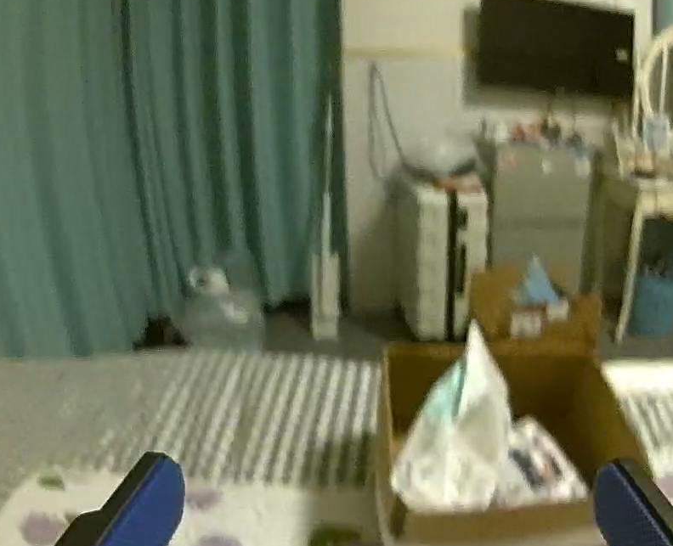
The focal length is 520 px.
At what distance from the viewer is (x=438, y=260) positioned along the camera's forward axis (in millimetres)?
1859

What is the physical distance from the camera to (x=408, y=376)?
0.49m

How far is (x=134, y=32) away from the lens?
6.226 feet

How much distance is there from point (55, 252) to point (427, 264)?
1.26 metres

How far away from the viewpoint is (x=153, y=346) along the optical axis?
1.99 m

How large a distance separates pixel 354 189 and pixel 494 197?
63.4 centimetres

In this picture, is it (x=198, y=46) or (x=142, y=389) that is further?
(x=198, y=46)

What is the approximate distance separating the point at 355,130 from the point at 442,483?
191.2 centimetres

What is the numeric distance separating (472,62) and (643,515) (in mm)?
2184

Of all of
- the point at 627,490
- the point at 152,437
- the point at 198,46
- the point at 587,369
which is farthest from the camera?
the point at 198,46

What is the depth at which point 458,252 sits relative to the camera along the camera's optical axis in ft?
6.07

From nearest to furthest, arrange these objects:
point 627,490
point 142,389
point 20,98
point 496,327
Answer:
point 627,490, point 142,389, point 20,98, point 496,327

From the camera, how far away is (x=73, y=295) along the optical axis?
1.55 m

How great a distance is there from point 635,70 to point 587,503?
221.8 centimetres

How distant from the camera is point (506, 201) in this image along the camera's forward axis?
1811 mm

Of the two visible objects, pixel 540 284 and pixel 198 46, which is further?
pixel 198 46

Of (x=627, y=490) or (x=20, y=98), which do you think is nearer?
(x=627, y=490)

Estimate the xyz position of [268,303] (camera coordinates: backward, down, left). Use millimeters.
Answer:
(-2377, 137, 308)

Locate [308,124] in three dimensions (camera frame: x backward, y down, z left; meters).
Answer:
(-2.168, -0.631, 0.127)

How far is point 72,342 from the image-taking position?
1.51m

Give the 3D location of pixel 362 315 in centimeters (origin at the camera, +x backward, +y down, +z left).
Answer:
(-233.3, 18.9, -11.5)

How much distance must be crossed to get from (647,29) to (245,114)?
6.028ft

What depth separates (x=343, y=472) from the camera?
1.582 ft
